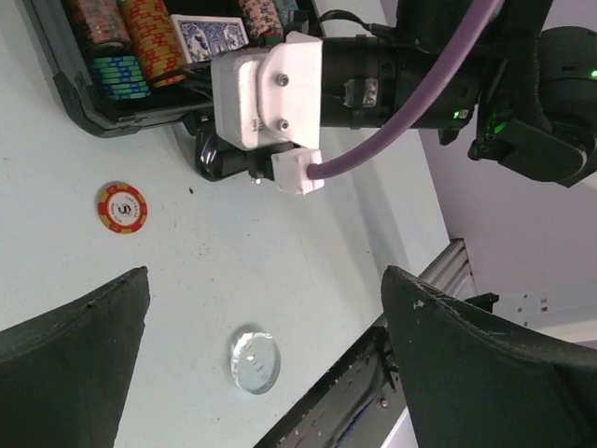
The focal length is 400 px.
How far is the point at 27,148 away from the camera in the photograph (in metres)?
0.261

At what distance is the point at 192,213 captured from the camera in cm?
35.8

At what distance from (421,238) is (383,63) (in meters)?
0.523

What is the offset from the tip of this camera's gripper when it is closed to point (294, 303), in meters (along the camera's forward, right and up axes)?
(0.295, 0.008, -0.069)

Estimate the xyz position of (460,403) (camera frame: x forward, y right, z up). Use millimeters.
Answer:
(90, 35, -39)

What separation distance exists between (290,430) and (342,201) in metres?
0.288

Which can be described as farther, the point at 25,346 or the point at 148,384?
the point at 148,384

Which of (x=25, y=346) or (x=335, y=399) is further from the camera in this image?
(x=335, y=399)

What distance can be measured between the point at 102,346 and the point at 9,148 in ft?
0.731

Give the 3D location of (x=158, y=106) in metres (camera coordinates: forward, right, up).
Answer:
(0.302, -0.109, 0.090)

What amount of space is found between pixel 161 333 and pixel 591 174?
0.316m

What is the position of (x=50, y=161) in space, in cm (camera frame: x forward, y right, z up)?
(27.1, -17.6, 4.4)

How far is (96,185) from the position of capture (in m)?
0.294

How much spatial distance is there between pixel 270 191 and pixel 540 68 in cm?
27.3

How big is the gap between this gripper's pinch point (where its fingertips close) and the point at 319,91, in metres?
0.095

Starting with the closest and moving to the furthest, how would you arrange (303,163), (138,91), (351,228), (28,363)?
(28,363), (303,163), (138,91), (351,228)

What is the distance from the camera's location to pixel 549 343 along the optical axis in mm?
79

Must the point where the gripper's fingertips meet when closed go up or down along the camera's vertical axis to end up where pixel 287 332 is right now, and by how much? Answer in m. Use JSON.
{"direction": "down", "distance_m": 0.097}

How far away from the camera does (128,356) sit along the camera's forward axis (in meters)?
0.122

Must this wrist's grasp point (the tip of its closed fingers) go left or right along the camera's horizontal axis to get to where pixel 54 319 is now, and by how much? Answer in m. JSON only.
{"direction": "left", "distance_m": 0.044}

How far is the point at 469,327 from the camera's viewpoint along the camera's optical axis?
8.9 centimetres

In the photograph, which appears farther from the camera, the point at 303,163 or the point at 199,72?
the point at 199,72

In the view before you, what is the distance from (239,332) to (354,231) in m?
0.243

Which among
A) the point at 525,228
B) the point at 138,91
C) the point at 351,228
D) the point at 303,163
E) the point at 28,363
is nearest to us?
the point at 28,363

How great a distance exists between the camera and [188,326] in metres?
0.337

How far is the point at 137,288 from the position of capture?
0.426 ft

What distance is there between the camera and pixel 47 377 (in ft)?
0.251
